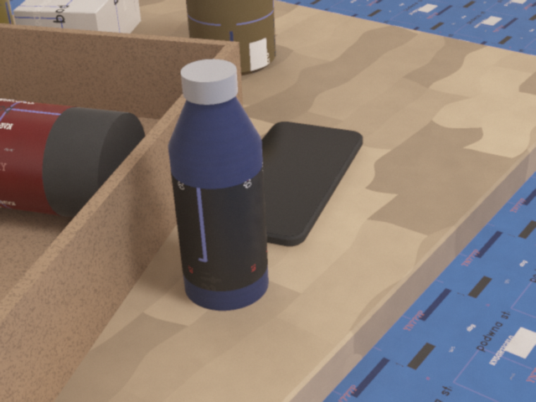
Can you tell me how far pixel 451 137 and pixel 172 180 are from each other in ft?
0.938

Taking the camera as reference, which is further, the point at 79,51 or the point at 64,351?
the point at 79,51

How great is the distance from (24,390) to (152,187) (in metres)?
0.167

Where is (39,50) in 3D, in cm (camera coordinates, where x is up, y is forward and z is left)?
(12.7, 73.4, 19.3)

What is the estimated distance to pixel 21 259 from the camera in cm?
57.1

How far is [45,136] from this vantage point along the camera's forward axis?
1.863 feet

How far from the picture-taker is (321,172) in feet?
2.099

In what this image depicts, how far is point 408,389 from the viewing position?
1.312 metres

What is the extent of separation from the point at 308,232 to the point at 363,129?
0.521ft

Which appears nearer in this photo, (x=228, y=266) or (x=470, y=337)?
(x=228, y=266)

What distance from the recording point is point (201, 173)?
18.58 inches

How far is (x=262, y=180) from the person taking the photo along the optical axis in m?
0.498

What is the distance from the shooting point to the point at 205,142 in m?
0.467

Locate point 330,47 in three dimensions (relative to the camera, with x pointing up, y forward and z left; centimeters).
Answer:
(15.2, 86.0, -6.2)

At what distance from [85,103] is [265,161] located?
18.9cm

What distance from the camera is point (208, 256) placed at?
0.502 meters

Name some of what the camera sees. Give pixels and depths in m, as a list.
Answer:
- bottle [219, 191]: 0.477 m

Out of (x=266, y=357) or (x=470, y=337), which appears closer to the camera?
(x=266, y=357)
